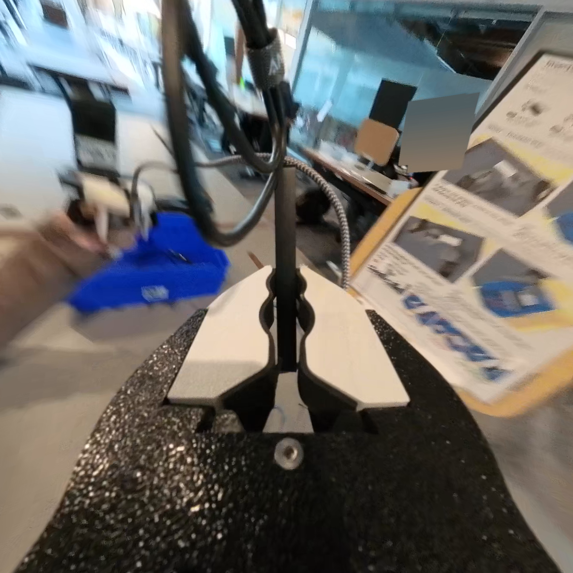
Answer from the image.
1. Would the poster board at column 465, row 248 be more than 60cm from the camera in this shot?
no
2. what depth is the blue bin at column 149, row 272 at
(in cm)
Its depth is about 44.3cm.
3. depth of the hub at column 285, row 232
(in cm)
About 11.7cm.
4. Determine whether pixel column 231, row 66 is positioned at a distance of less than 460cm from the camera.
yes
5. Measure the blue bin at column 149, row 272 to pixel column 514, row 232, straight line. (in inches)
My estimate is 23.1in.
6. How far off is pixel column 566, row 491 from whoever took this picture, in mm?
It's about 1271mm away.
